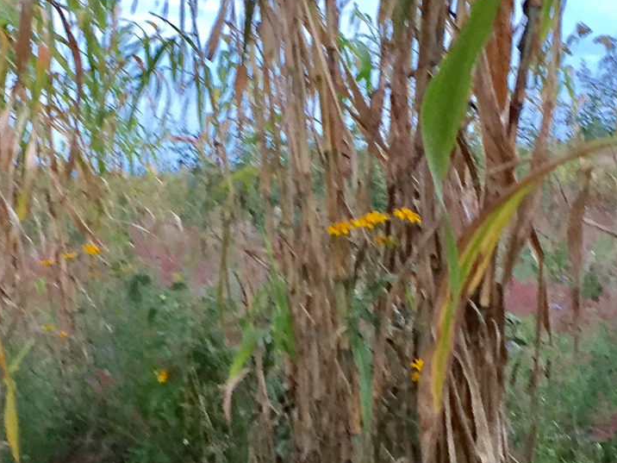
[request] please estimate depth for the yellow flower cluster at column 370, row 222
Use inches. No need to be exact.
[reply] 72 inches.
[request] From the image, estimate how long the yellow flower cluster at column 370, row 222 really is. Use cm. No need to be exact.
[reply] 16 centimetres.
